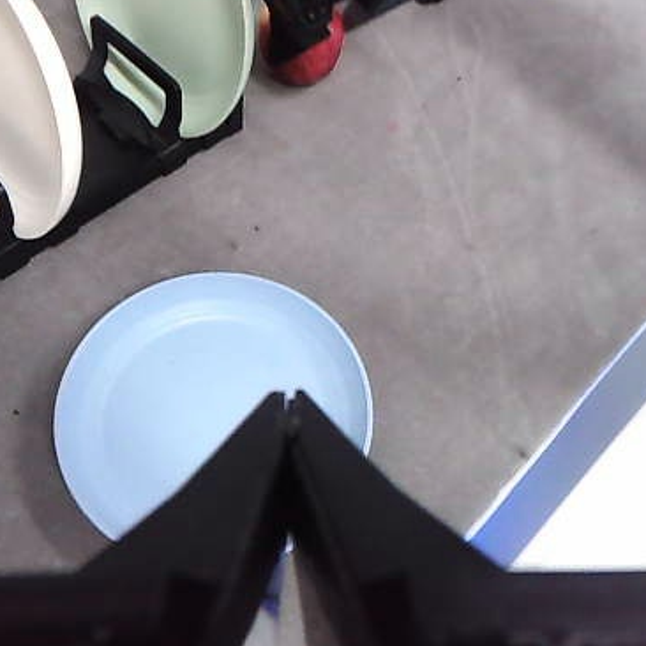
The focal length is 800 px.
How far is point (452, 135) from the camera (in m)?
0.682
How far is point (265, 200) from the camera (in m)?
0.632
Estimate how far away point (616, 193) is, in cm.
65.7
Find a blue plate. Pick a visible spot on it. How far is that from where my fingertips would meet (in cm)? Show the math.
Where the fingertips would meet: at (293, 447), depth: about 12.3 cm
Blue plate: at (210, 406), depth: about 52.9 cm
Ahead = object depth - fingertip depth = 52.9 - 12.3 = 40.6 cm
Right of the fingertips: about -5.1 cm
Down from the fingertips: about 7.1 cm
Distance = sqrt(ahead^2 + right^2 + down^2) = sqrt(40.6^2 + (-5.1)^2 + 7.1^2) = 41.5 cm
